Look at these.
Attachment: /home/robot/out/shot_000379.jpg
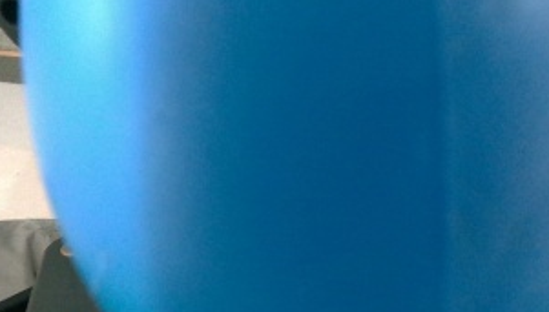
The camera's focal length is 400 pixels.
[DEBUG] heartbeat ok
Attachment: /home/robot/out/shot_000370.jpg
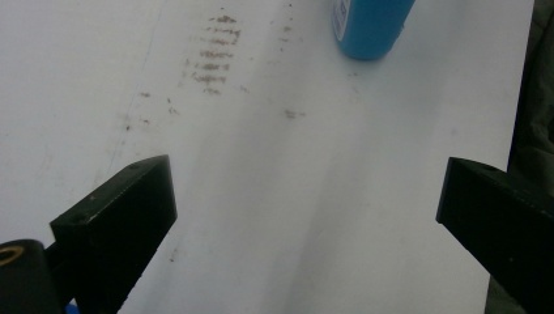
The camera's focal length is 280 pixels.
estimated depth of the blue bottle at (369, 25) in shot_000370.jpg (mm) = 184
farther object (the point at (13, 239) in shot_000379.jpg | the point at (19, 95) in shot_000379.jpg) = point at (19, 95) in shot_000379.jpg
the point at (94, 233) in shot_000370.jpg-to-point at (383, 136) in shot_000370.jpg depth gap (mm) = 153
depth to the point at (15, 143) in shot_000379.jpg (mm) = 1083
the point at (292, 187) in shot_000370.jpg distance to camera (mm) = 214
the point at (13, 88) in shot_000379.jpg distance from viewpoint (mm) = 1190
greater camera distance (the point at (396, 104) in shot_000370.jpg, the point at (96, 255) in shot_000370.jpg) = point at (396, 104) in shot_000370.jpg
